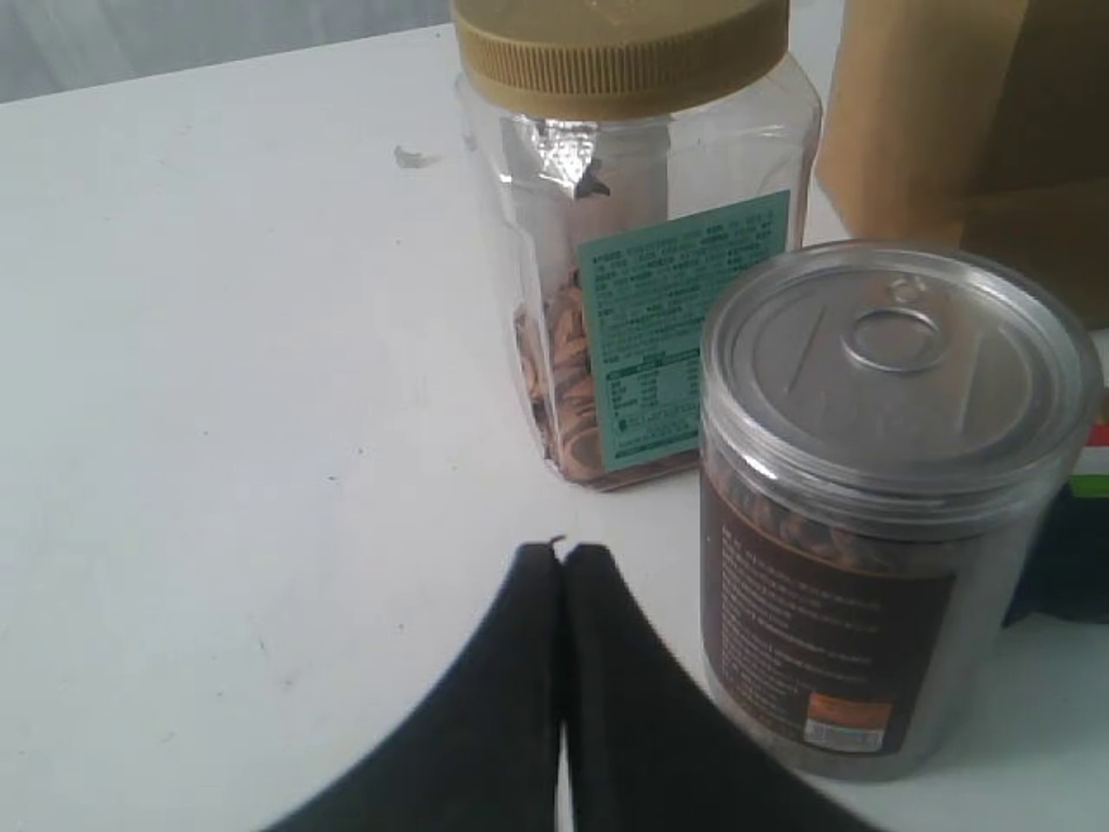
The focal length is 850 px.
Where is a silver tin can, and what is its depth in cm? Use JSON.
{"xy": [891, 503], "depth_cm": 15.3}
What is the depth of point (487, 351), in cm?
37.7
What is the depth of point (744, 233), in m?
0.25
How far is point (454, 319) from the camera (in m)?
0.40
